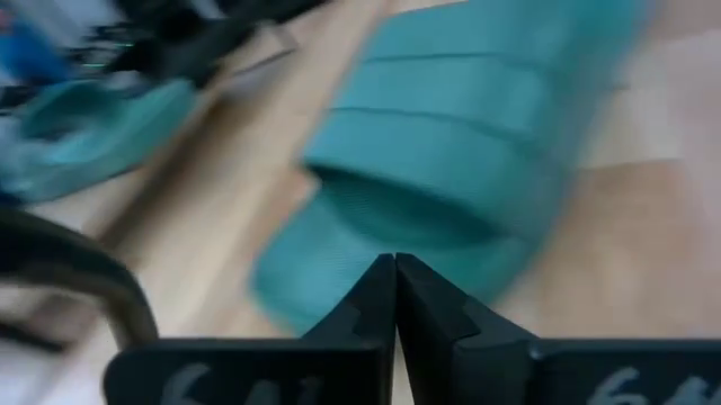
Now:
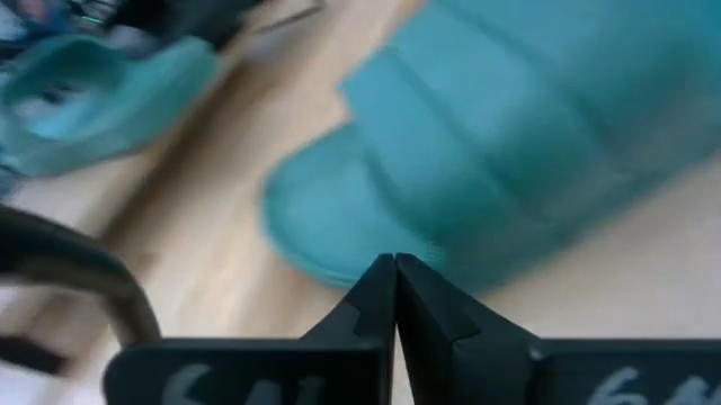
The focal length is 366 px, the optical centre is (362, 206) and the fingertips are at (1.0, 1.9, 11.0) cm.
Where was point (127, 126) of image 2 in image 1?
[123, 150]
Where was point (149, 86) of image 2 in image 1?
[140, 118]
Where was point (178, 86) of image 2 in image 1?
[165, 117]
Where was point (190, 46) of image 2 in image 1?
[175, 86]
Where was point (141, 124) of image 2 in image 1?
[134, 148]
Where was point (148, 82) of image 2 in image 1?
[139, 115]
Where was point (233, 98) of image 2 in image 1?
[219, 127]
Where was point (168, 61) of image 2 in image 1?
[157, 98]
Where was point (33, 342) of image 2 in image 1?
[35, 334]
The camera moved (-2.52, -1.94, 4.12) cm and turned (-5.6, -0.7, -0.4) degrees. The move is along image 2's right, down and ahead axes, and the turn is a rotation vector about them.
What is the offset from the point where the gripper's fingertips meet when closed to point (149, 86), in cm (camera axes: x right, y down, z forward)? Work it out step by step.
In image 1: (140, 118)
Lens distortion: small
Without the rotation = (140, 118) rotated by (5.6, 0.7, 0.4) degrees = (140, 78)
Shift in x = 140 − 149 = -9 px, too small to triangulate
Depth by eye ≈ 26.2 cm
Right of the camera ≈ -15.5 cm
Down from the camera ≈ -8.8 cm
From the fingertips = (right, down, depth) − fingertips = (-15.5, -8.8, 26.2) − (1.0, 1.9, 11.0) = (-16.5, -10.7, 15.2) cm
Between the fingers? no
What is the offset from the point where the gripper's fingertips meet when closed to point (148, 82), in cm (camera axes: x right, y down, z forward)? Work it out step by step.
In image 1: (139, 115)
Lens distortion: small
Without the rotation = (139, 115) rotated by (5.6, 0.7, 0.4) degrees = (139, 75)
Shift in x = 139 − 148 = -9 px, too small to triangulate
Depth by eye ≈ 26.6 cm
Right of the camera ≈ -15.8 cm
Down from the camera ≈ -9.1 cm
From the fingertips = (right, down, depth) − fingertips = (-15.8, -9.1, 26.6) − (1.0, 1.9, 11.0) = (-16.8, -11.0, 15.6) cm
Between the fingers? no
